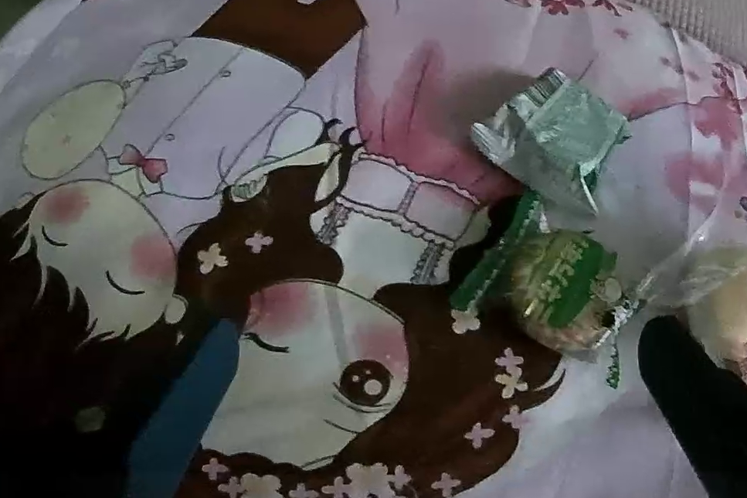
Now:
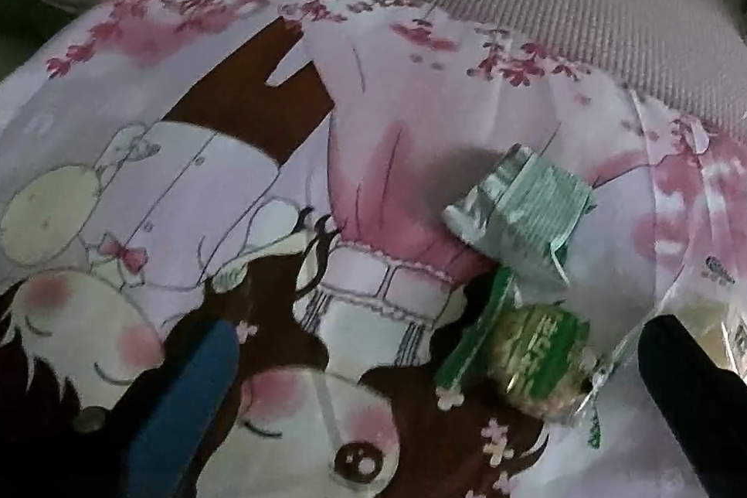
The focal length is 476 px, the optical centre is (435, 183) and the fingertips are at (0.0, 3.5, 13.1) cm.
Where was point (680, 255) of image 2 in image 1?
[714, 197]
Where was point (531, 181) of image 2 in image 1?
[563, 104]
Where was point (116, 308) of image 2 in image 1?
[132, 218]
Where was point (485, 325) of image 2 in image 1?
[507, 248]
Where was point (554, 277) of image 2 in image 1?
[582, 203]
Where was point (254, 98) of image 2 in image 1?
[285, 14]
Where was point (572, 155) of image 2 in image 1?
[608, 86]
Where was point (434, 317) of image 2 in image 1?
[455, 237]
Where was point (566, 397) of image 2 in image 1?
[586, 329]
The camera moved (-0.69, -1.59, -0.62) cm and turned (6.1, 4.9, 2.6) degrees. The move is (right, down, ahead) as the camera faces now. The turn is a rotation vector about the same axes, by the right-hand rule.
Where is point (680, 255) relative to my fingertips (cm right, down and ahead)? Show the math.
Match in image 1: (714, 197)
Lens distortion: too large to triangulate
Depth by eye ≈ 25.7 cm
Right of the camera ≈ 14.8 cm
Down from the camera ≈ 4.3 cm
From the fingertips = (right, down, depth) - fingertips = (14.8, 4.3, 25.7) - (0.0, 3.5, 13.1) = (14.8, 0.8, 12.6) cm
Is that point where the fingertips would close? no
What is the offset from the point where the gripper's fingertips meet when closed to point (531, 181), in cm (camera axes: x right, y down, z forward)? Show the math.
Match in image 1: (563, 104)
Lens distortion: too large to triangulate
Depth by eye ≈ 24.1 cm
Right of the camera = (x - centre x) × depth / focal length = (531 - 435) × 24.1 / 476 = 4.9 cm
Down from the camera = (y - centre y) × depth / focal length = (181 - 183) × 24.1 / 476 = -0.1 cm
From the fingertips = (right, down, depth) - fingertips = (4.9, -0.1, 24.1) - (0.0, 3.5, 13.1) = (4.9, -3.6, 11.0) cm
Is that point where the fingertips would close? no
